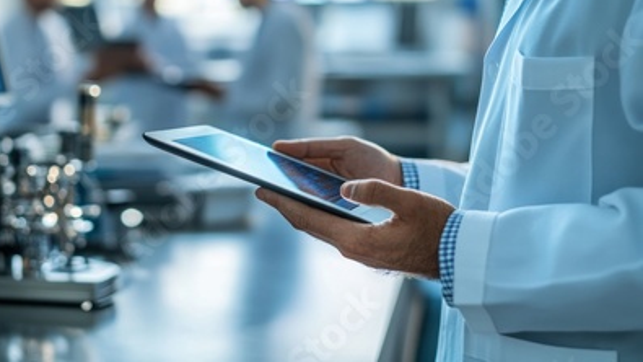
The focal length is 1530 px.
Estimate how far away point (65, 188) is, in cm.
176.0
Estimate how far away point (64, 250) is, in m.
1.765
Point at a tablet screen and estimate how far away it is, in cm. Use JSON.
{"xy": [269, 167], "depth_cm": 142.5}
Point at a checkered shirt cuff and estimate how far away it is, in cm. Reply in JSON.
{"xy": [448, 256], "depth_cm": 130.4}
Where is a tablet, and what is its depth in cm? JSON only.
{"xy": [264, 168], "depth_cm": 140.5}
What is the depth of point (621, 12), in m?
1.302
